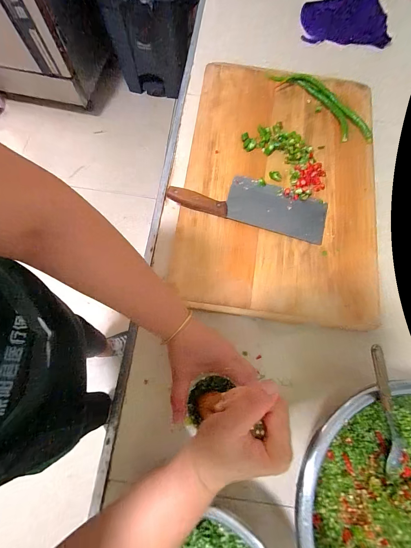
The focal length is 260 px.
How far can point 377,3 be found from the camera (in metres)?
0.740

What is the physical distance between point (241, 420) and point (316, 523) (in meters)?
0.326

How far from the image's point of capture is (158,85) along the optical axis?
4.963 ft

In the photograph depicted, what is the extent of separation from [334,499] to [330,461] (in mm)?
46

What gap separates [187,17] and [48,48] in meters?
0.622

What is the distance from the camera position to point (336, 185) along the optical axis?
1.778 feet

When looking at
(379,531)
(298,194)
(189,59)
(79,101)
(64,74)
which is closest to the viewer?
(379,531)

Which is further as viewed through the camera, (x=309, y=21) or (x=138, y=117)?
(x=138, y=117)

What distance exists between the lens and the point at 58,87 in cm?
128.5

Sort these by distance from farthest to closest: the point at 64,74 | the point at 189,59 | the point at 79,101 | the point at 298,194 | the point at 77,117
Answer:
the point at 77,117
the point at 79,101
the point at 64,74
the point at 189,59
the point at 298,194

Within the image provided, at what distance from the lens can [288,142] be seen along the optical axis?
0.551 meters

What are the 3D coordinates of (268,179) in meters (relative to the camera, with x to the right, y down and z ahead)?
(0.131, -0.197, 0.536)

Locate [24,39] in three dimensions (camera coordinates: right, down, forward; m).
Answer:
(-0.745, -0.968, 1.066)

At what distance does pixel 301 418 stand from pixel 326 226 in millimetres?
358

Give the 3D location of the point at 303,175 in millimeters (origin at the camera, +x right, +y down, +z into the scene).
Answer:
(202, -204, 533)

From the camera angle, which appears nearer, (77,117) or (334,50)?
(334,50)

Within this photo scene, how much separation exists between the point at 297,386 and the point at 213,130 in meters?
0.549

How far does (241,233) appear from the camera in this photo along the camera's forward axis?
502mm

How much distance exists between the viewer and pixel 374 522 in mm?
349

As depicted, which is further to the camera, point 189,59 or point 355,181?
point 189,59

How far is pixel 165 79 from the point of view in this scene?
1459 millimetres

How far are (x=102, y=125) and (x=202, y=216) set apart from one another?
1318 millimetres

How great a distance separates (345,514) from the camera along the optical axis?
0.375 metres
